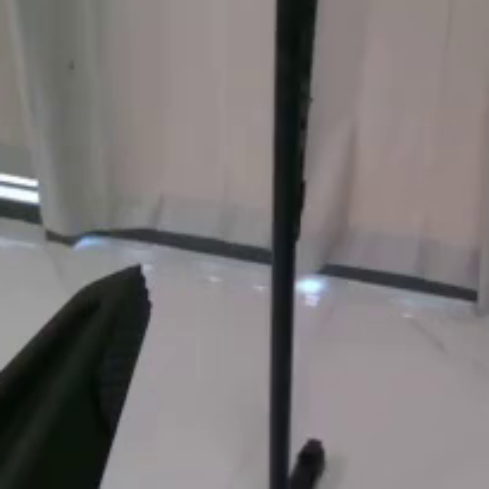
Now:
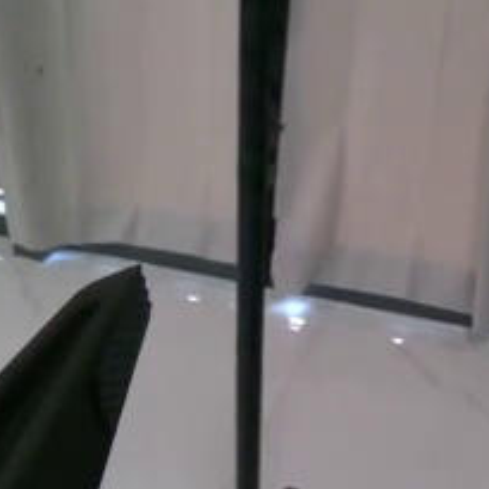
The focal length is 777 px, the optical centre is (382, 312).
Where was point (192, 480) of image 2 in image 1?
[223, 435]
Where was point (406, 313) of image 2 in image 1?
[415, 290]
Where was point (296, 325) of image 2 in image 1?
[313, 301]
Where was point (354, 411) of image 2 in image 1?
[369, 376]
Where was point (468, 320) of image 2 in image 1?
[474, 295]
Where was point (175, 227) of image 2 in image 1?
[197, 213]
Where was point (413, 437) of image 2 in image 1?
[425, 398]
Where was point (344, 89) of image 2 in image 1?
[355, 80]
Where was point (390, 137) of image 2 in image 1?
[398, 124]
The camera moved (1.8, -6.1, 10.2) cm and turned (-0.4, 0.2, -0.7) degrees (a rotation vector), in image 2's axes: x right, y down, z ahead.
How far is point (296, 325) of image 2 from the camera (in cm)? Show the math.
In image 1: (313, 301)
Lens distortion: small
With the camera's turn undone = (313, 301) rotated by (0.4, -0.2, 0.7) degrees = (310, 295)
Parallax in y = 295 − 325 = -30 px
Pixels from centre = 295 − 312 = -17 px
Depth = (focal length × move down − pixels from centre × move ahead) ÷ parallax = (777 × (-6.1) − (-17) × 10.2) ÷ (-30) = (-4739.7 − (-173.4)) ÷ (-30) = -4566.3 ÷ (-30) = 152.2 cm
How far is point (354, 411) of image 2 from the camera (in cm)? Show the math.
In image 1: (369, 376)
Lens distortion: small
With the camera's turn undone = (369, 376) rotated by (0.4, -0.2, 0.7) degrees = (366, 370)
Parallax in y = 370 − 411 = -41 px
Pixels from centre = 370 − 312 = 58 px
Depth = (focal length × move down − pixels from centre × move ahead) ÷ parallax = (777 × (-6.1) − 58 × 10.2) ÷ (-41) = (-4739.7 − 591.6) ÷ (-41) = -5331.3 ÷ (-41) = 130.0 cm
